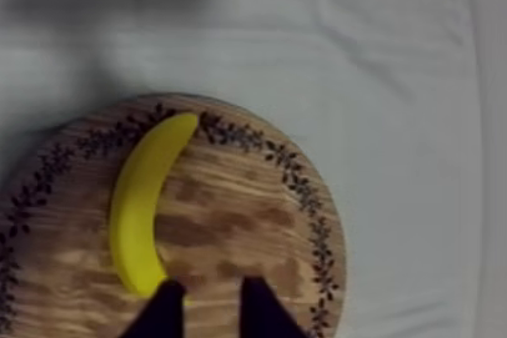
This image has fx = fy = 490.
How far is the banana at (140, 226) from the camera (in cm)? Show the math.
Real span: about 12.2 cm
Endpoints: (128, 288), (163, 119)
Span in the image = sqrt((163 - 128)^2 + (288 - 119)^2) = 173 px
Distance = focal length * real span / span in the image = 490 * 12.2 / 173 = 34.6 cm
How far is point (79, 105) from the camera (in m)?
0.340
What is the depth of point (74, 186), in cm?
33.7
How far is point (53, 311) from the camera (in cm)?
33.9
